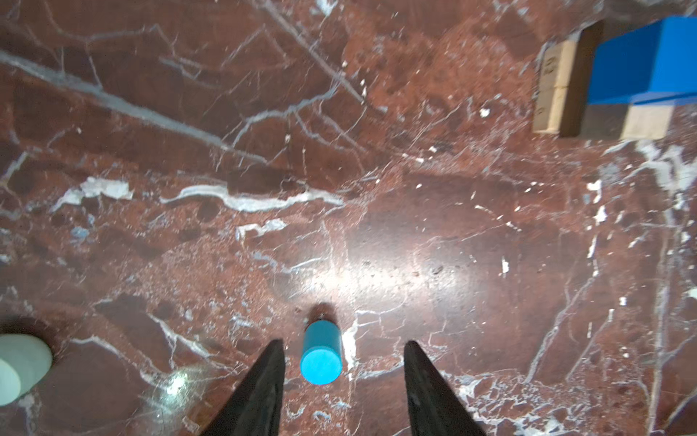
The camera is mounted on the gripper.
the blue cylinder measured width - 1 in
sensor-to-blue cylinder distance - 7 in
